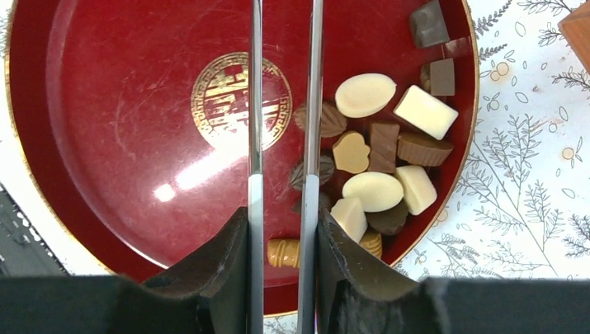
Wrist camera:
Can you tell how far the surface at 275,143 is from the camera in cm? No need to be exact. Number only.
25
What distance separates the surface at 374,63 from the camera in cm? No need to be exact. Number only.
24
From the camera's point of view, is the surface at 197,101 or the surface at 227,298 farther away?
surface at 197,101
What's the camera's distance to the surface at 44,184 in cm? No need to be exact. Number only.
24
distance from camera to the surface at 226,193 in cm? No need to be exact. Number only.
26
